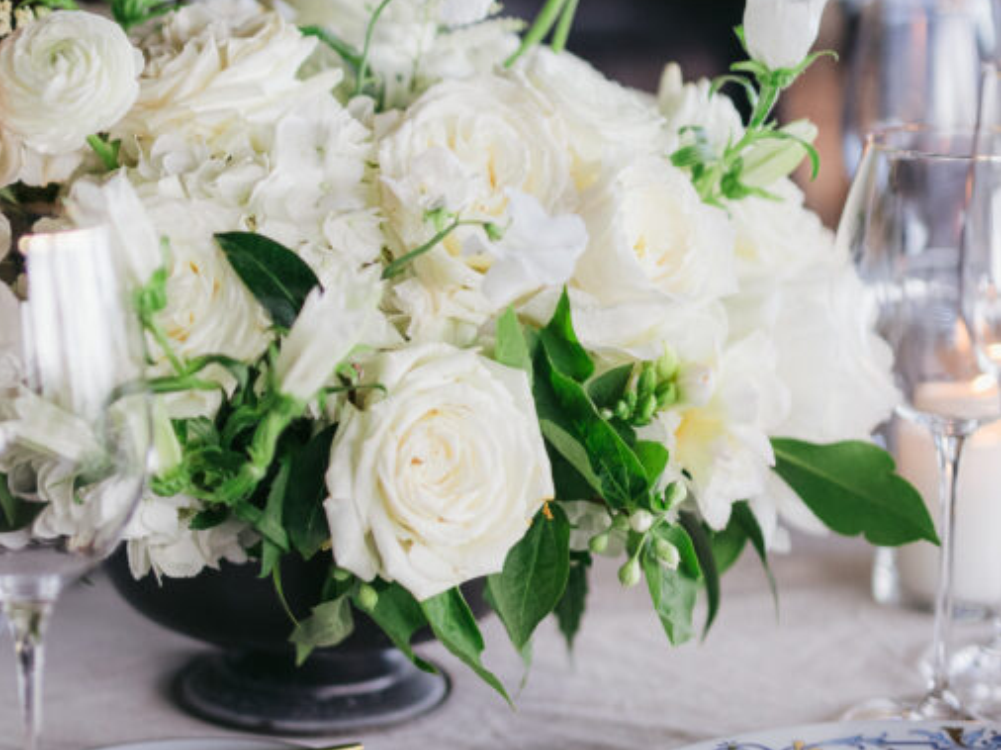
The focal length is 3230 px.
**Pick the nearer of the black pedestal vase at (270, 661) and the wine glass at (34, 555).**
The wine glass is closest.

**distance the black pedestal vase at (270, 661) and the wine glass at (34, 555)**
Roughly 0.229 metres.

